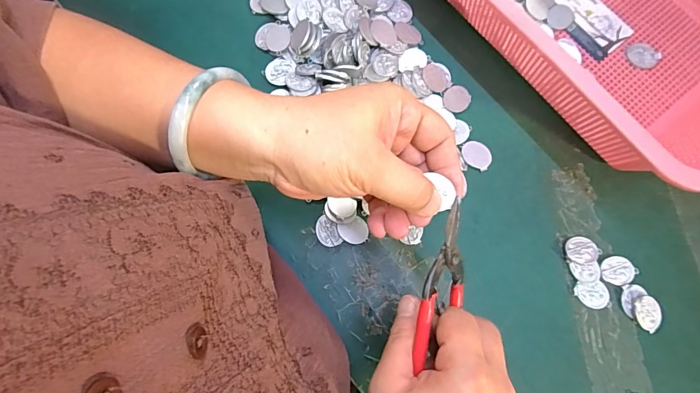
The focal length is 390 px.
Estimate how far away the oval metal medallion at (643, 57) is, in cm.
33.2
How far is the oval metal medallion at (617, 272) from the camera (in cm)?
29.8
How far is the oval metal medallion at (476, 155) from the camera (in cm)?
31.8
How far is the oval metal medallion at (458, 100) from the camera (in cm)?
32.7
